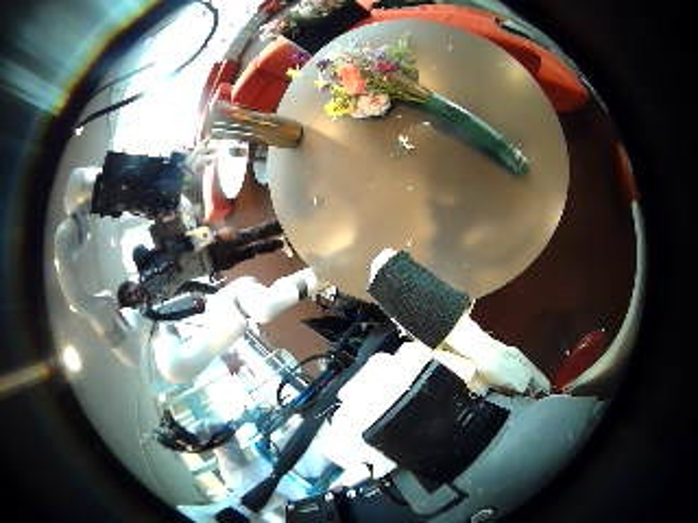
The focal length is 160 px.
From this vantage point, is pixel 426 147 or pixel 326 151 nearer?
pixel 426 147

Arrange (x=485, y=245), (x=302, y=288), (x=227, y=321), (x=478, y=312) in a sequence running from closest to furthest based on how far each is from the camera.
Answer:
(x=485, y=245), (x=227, y=321), (x=302, y=288), (x=478, y=312)

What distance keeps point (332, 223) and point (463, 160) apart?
35.4 centimetres

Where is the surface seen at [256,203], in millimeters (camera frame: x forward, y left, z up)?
(2153, 1262, 778)

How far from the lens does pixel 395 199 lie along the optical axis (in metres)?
0.34

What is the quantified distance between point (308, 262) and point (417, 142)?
18.56 inches

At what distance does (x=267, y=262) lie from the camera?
2.33m

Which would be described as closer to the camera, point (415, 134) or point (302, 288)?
point (415, 134)

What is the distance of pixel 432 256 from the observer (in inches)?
12.94

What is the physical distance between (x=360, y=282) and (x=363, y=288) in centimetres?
2.0

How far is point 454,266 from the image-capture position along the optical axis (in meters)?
0.31

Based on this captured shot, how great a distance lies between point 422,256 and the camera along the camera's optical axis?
34.3cm

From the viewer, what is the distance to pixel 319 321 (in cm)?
59.3

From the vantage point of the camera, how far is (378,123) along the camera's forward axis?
31.2 cm

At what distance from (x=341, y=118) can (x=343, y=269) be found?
424 millimetres

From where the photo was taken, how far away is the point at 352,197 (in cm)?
40.5

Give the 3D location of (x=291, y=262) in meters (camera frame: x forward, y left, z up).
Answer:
(1.981, 0.645, -0.065)

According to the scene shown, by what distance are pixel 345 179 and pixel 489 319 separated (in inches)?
49.44

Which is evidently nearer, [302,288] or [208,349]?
[208,349]

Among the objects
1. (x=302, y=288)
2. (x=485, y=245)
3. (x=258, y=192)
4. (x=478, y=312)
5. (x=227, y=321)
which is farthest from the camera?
(x=258, y=192)

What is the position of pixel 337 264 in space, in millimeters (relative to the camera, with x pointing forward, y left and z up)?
(492, 19, -22)

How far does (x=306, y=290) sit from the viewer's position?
538mm

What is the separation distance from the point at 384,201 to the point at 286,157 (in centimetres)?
39.3
